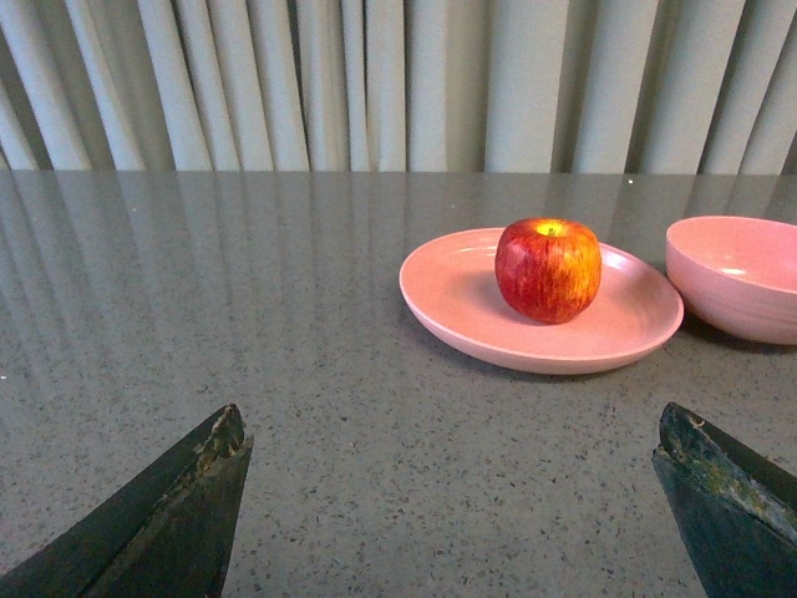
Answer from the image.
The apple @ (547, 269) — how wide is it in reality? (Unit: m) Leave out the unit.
0.07
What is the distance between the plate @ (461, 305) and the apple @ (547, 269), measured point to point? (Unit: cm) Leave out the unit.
8
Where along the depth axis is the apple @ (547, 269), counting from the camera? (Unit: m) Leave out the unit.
0.31
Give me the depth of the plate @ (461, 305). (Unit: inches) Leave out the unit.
14
